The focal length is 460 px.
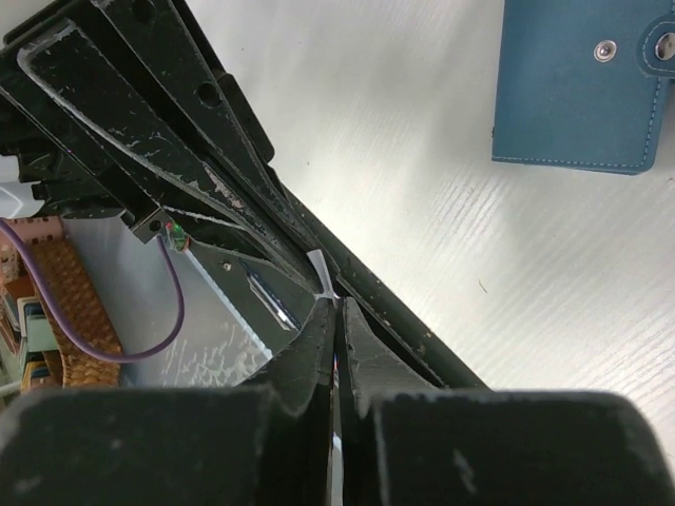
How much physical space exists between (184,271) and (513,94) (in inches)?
16.52

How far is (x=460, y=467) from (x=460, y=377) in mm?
300

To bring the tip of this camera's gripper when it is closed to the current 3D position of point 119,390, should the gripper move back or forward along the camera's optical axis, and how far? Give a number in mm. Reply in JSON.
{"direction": "back", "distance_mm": 115}

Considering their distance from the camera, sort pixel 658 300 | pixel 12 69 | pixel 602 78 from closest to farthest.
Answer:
pixel 12 69
pixel 602 78
pixel 658 300

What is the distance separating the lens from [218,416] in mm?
33

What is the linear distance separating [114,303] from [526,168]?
656 mm

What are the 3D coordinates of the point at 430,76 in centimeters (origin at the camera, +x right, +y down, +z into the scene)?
(5.7, -10.8, 27.8)

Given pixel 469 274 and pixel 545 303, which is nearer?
pixel 545 303

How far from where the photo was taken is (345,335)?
0.107m

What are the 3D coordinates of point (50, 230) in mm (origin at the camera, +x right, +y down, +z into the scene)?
(-483, -38, 765)

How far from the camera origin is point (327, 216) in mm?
364

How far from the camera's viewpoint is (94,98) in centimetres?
14.9

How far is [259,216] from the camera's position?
167 millimetres

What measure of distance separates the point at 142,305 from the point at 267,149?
19.22 inches

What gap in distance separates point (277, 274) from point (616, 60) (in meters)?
0.299

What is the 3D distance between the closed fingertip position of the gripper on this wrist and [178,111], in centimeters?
8.9

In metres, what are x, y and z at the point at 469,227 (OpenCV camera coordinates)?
(0.082, -0.016, 0.282)

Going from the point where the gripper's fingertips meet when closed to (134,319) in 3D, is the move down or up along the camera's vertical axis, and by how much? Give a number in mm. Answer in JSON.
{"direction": "down", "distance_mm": 81}

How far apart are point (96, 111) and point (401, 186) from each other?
0.664 feet

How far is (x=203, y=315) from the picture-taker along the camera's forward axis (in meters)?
0.532

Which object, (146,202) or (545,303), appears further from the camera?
(545,303)

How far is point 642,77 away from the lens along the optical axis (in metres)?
0.191

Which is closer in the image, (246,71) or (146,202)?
(146,202)

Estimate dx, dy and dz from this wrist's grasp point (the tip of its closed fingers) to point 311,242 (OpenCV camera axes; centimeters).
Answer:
(-0.9, -2.1, 2.2)

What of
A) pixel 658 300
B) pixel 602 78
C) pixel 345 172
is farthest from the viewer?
pixel 345 172

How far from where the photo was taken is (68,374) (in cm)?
63.7

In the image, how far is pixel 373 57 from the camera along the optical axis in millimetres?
303
